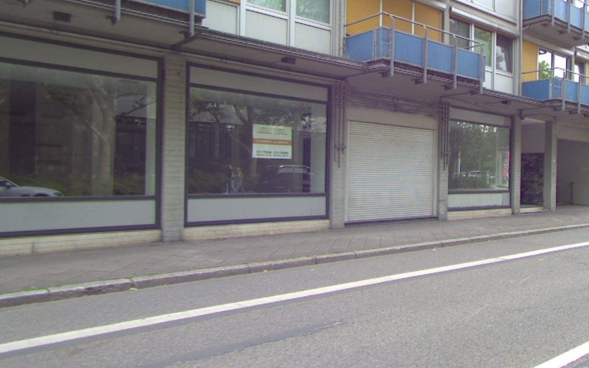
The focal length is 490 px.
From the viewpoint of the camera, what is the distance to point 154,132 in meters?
9.46

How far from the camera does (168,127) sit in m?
9.48

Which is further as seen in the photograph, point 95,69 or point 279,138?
point 279,138

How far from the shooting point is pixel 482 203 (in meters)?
15.4

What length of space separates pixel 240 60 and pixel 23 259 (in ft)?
16.9

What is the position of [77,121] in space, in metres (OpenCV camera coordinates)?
(-6.62, -1.86, 15.87)

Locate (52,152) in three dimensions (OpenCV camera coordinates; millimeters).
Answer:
(-9499, -1205, 20556)

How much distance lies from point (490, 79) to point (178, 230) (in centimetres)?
1121

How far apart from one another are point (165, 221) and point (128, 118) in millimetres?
13391

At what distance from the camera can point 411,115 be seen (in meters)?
13.4

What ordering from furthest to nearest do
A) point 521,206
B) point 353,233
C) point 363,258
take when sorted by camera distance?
1. point 521,206
2. point 353,233
3. point 363,258

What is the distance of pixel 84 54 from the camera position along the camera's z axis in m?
8.73

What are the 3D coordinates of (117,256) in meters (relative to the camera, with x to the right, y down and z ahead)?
(-2.74, 1.09, 8.02)

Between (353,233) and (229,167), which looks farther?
(229,167)

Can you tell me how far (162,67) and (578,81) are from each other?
14.1m

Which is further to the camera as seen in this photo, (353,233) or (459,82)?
(459,82)

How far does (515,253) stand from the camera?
347 inches

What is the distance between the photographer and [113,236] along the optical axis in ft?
29.8

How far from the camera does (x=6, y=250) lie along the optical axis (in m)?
8.25

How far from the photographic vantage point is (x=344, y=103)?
11974mm

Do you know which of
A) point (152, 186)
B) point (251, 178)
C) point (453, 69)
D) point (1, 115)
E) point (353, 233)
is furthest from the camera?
point (1, 115)

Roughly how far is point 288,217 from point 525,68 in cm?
1104

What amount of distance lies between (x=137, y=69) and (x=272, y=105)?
171 inches
